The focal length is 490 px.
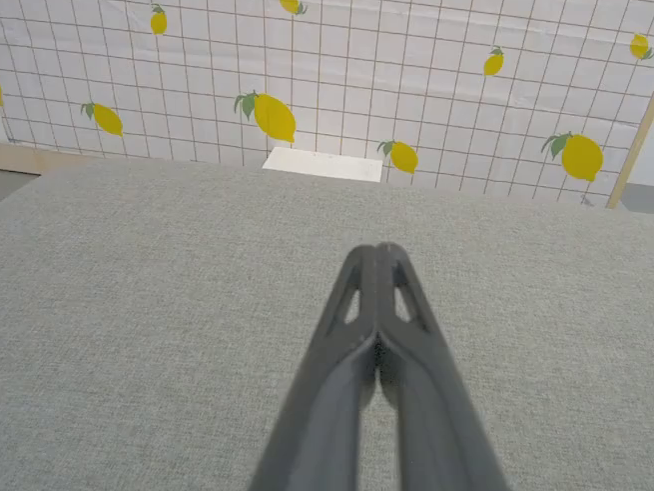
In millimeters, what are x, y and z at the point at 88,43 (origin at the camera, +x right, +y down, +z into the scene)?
(-450, -381, 921)

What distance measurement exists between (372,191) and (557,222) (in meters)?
0.16

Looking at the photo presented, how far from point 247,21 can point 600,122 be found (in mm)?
667

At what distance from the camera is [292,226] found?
0.38 meters

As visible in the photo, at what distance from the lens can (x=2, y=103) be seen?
1.03 m

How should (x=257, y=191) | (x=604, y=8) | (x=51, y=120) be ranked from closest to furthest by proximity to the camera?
(x=257, y=191)
(x=604, y=8)
(x=51, y=120)

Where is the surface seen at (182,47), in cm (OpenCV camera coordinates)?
(-26.8, -36.7, 90.0)

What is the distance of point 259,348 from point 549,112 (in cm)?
79.6

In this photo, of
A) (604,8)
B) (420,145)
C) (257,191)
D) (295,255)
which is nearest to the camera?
(295,255)

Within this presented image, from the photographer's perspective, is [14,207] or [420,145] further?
[420,145]

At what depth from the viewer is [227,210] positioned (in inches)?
15.79

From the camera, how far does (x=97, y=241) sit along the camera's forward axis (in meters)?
0.36

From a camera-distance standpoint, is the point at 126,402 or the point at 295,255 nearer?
the point at 126,402

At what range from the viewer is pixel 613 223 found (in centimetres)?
40.8

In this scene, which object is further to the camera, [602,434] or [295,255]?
[295,255]

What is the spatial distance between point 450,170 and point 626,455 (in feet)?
2.57

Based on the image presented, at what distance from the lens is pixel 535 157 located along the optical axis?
0.92 m

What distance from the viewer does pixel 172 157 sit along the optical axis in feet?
3.40

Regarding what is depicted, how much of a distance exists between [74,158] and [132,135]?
0.498ft

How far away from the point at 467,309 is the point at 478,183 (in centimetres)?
69.9

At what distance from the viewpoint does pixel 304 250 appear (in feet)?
1.16

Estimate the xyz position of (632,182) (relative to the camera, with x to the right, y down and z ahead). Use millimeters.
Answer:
(723, -149, 1105)

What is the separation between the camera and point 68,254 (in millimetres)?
350
